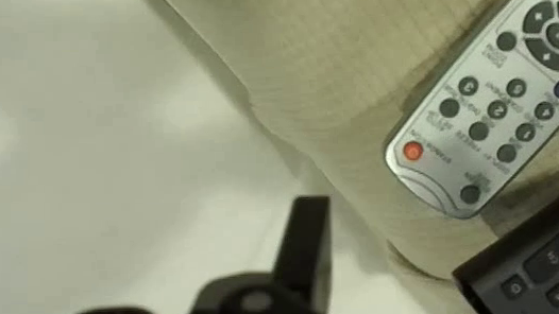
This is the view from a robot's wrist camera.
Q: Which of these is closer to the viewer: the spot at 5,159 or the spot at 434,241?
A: the spot at 434,241
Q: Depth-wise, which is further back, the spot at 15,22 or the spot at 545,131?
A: the spot at 15,22
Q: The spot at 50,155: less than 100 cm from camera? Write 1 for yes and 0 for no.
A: 1
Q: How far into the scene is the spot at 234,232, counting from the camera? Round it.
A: 53 cm
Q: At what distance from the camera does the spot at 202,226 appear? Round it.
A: 53 cm
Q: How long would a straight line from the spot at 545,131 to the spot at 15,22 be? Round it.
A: 34 cm
